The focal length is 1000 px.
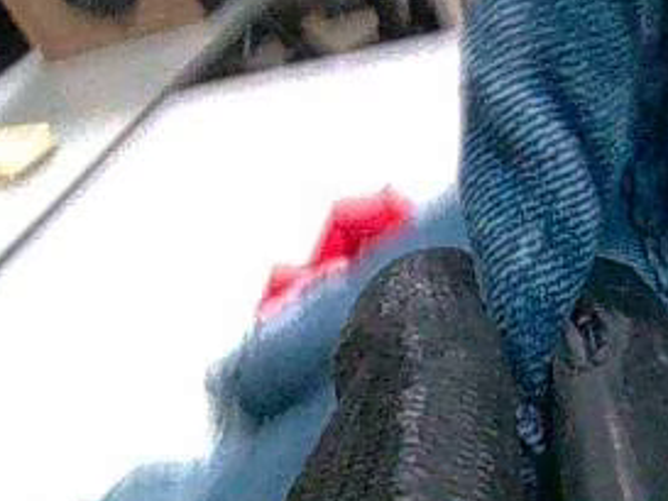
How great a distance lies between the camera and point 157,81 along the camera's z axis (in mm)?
792

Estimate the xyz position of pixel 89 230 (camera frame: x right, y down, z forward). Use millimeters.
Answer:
(-151, -12, 627)

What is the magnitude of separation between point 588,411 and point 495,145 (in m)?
0.023

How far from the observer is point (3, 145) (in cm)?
77.3

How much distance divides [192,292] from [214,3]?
1.409 feet

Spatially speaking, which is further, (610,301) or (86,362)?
(86,362)

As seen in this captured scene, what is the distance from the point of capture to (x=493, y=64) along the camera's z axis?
0.079m

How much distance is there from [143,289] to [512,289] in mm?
465

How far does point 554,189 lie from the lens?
0.249 feet

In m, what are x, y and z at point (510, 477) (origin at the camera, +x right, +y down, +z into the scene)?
(0.011, 0.015, 0.064)

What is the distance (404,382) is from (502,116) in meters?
0.024

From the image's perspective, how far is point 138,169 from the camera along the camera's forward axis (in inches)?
26.48

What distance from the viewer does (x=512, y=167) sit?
7.7 centimetres

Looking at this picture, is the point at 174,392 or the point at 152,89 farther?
the point at 152,89

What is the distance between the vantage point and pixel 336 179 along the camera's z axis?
0.530 metres

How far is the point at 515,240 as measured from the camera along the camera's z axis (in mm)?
76

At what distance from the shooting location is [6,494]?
0.428 m

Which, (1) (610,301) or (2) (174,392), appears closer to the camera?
(1) (610,301)

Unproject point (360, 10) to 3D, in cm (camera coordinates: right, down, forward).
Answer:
(3.0, -27.6, 113.7)

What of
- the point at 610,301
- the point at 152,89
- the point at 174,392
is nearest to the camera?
the point at 610,301

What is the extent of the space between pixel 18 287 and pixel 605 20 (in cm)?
57.1

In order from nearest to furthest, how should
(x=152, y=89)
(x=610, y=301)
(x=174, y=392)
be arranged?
1. (x=610, y=301)
2. (x=174, y=392)
3. (x=152, y=89)
